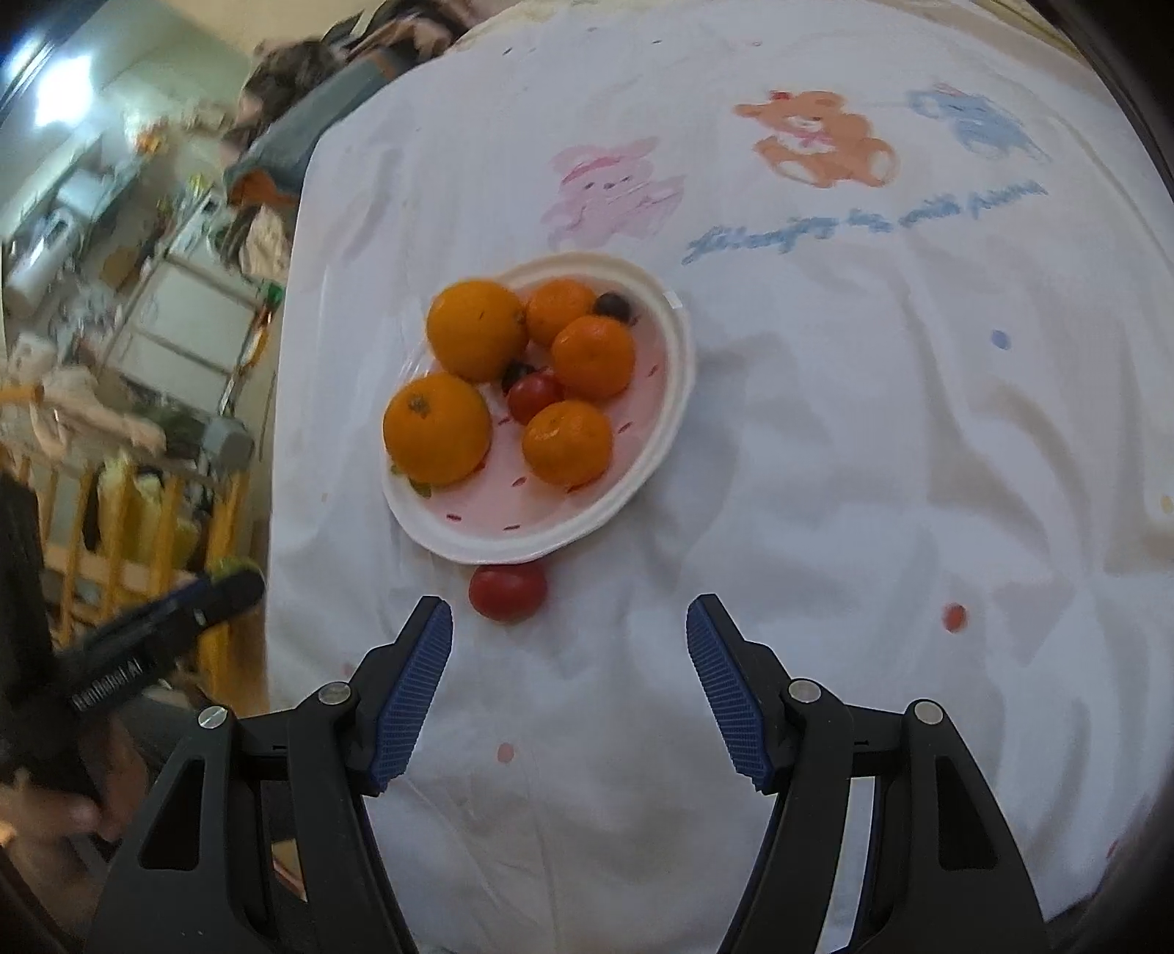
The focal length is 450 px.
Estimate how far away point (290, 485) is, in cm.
31.3
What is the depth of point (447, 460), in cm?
23.4
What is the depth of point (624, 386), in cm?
22.5
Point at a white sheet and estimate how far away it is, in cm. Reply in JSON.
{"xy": [931, 405], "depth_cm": 14.8}
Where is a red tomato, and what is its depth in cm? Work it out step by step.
Pixel: (507, 594)
Endpoints: (506, 565), (510, 622)
Apparent span = sqrt((510 - 506)^2 + (622 - 565)^2) = 57 px
Real span: about 2.7 cm
Distance from the camera = focal length * real span / apparent span = 450 * 2.7 / 57 = 21.3 cm
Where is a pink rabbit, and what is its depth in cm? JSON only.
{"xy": [609, 194], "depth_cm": 28.1}
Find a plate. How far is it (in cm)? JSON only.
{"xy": [499, 514], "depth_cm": 23.8}
